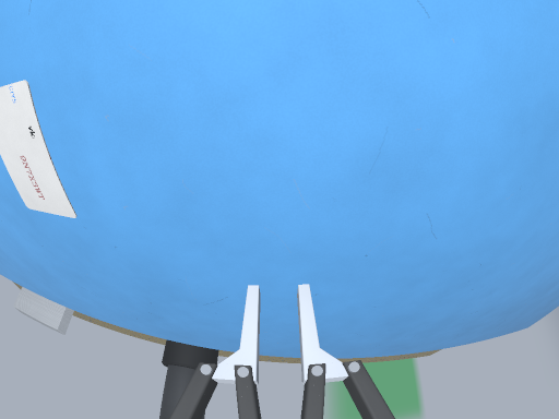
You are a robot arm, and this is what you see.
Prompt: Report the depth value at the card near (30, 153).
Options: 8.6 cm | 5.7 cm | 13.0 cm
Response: 8.6 cm

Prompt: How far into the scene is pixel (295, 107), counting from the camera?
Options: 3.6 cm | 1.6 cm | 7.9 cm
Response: 7.9 cm

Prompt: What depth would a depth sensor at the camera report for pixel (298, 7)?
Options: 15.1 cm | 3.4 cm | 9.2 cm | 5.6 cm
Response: 5.6 cm

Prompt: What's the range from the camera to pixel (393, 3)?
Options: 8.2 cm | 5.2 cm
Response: 5.2 cm

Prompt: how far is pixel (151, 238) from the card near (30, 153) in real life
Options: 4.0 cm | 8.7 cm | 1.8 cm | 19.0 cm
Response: 8.7 cm

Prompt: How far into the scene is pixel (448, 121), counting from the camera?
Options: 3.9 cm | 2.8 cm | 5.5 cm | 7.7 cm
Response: 7.7 cm

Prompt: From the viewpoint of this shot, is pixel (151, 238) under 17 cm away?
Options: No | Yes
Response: Yes

